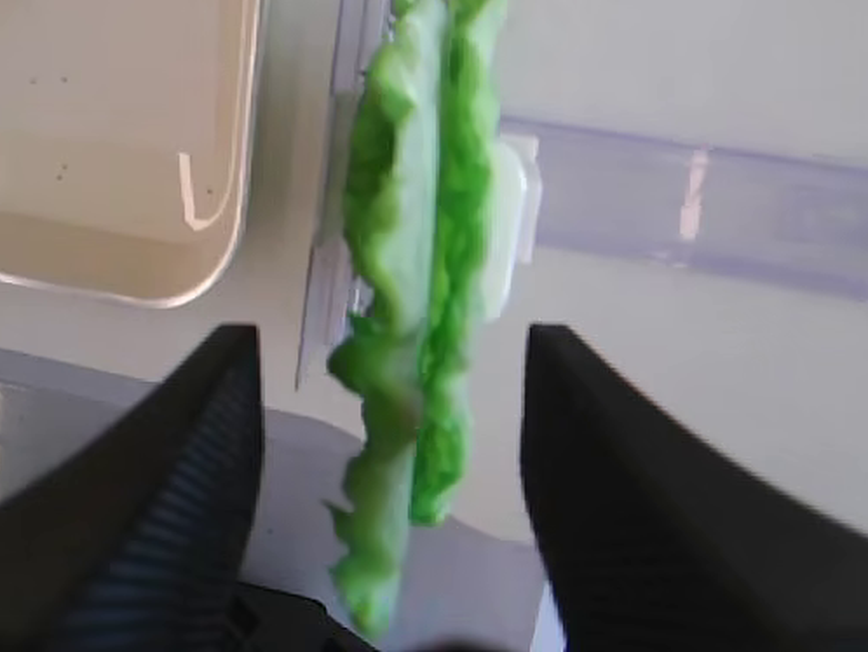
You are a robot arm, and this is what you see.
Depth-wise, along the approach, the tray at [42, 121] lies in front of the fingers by 14.0 cm.
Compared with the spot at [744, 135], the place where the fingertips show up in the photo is lower.
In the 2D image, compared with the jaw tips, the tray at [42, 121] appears higher.
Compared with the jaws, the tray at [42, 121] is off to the left.
